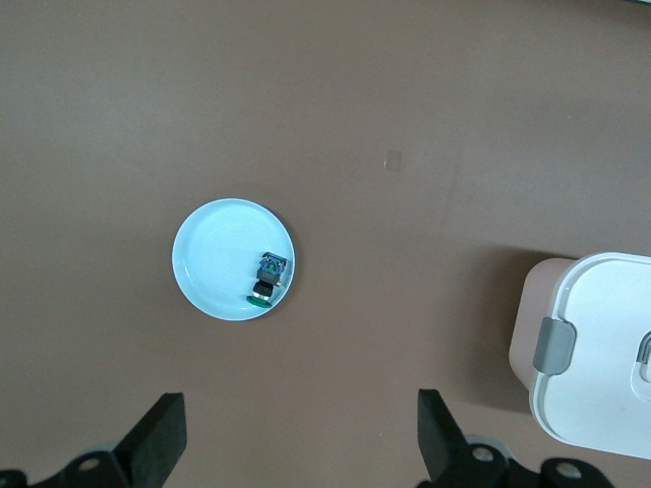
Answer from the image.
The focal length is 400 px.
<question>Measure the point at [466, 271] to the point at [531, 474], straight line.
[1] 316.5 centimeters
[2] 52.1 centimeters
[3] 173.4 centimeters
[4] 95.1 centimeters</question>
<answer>2</answer>
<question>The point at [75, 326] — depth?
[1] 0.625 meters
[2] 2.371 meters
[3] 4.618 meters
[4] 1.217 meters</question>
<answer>1</answer>
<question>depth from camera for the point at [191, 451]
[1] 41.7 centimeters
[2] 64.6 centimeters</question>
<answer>2</answer>
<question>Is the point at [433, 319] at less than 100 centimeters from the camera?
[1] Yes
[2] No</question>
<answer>1</answer>
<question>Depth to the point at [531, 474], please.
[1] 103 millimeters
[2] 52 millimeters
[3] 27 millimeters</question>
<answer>1</answer>
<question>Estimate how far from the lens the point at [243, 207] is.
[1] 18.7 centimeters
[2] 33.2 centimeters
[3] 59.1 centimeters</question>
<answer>3</answer>
